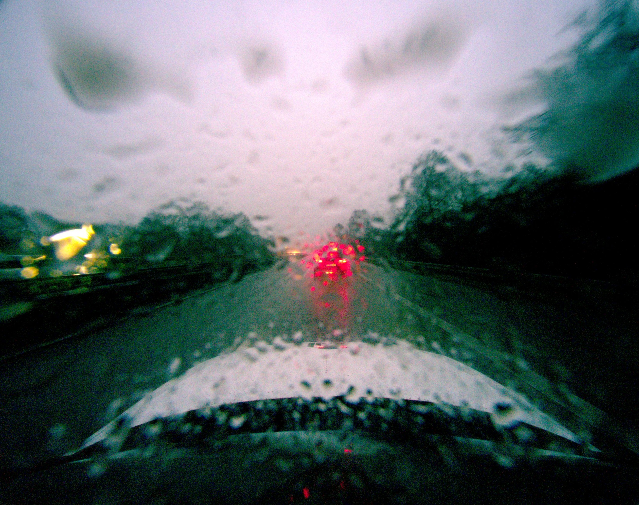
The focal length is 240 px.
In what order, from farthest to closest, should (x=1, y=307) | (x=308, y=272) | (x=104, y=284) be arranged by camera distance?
1. (x=308, y=272)
2. (x=104, y=284)
3. (x=1, y=307)

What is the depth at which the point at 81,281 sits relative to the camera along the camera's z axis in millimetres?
6633

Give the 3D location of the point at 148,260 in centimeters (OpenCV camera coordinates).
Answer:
(-688, 35, 937)

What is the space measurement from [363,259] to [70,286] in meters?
44.1

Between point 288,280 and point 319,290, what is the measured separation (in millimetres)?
36796

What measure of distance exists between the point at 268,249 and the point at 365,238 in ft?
63.9

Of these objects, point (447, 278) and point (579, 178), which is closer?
point (447, 278)

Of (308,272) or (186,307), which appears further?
(308,272)

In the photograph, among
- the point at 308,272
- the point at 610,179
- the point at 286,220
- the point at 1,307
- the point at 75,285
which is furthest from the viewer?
the point at 286,220

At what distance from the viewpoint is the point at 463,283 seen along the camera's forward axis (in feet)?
36.4

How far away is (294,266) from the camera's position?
47804mm

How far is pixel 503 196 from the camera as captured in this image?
14.8m

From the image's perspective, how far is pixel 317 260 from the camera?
1169cm

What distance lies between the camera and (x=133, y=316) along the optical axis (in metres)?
6.01

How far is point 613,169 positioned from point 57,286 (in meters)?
30.6

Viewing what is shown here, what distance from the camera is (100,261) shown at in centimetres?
739

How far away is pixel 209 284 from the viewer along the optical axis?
1201cm

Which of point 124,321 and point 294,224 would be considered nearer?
point 124,321

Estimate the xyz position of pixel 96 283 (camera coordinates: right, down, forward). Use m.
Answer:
(-6.66, 0.94, 7.00)

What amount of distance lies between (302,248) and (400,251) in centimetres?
1901

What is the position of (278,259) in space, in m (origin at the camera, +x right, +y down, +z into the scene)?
(-8.96, 1.53, 47.49)

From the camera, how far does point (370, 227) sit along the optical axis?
47429 mm

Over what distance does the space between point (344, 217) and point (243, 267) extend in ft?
99.4
